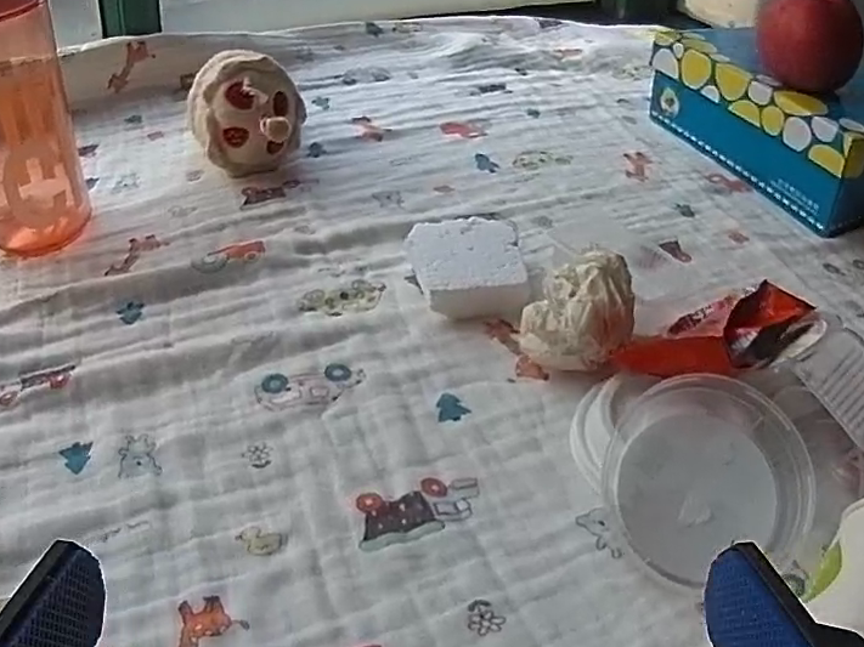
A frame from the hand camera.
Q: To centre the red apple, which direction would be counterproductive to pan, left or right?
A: Left
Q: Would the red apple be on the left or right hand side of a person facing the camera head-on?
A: Left
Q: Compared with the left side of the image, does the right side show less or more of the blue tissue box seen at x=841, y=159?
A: More
